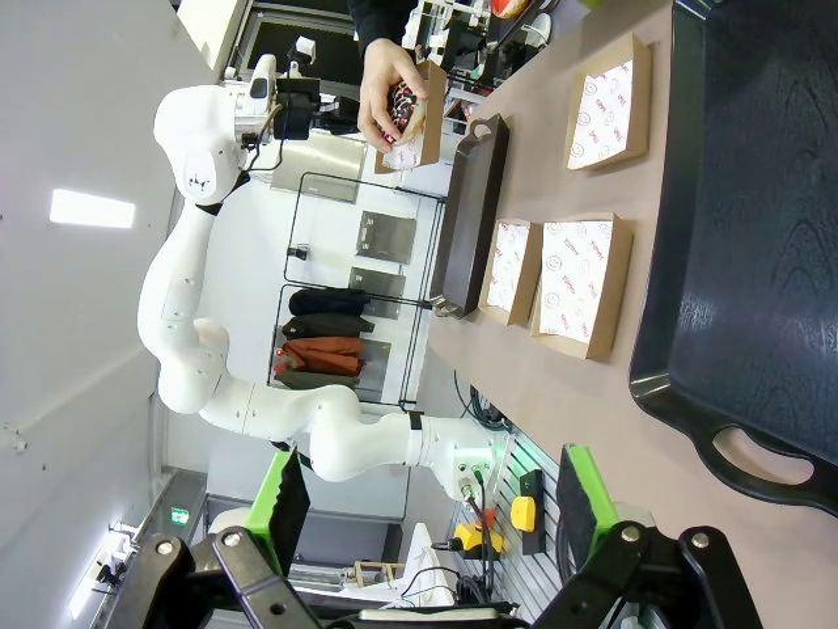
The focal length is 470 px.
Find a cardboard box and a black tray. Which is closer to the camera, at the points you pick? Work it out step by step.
Cardboard box: pixel (609, 300), depth: about 43.9 cm
Black tray: pixel (478, 226), depth: about 81.4 cm
Comparison: 43.9 < 81.4
Closer to the camera: cardboard box
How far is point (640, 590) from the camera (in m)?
0.08
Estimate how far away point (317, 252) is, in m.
4.30
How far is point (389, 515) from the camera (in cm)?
431.9
